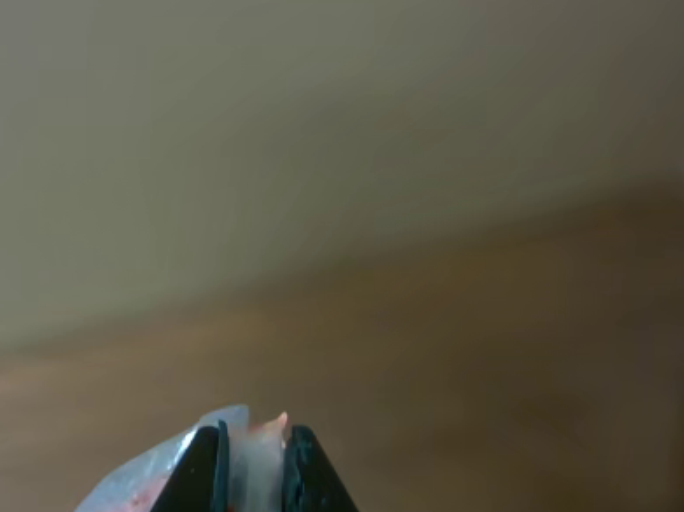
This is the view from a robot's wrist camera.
Tell me: the surface at (147, 446) or the surface at (177, 137), which is nearer the camera? Answer in JSON.
Answer: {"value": "surface at (177, 137)"}
Please report the distance between the lens and the surface at (595, 7). In metres, please. Answer in JSON.
Answer: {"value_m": 0.295}
Is it more than 0.3 meters from the camera to the surface at (70, 83)? Answer in JSON.
Answer: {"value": false}
I'd like the distance from the camera to the surface at (287, 355). In metres, please. Answer in JSON.
Answer: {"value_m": 0.337}
Checking: how far is the surface at (49, 74) from my camera right now (metres)? Answer in JSON.
Answer: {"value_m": 0.178}
Give me the depth of the surface at (272, 299). In metres, please. Answer in JSON.
Answer: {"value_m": 0.357}
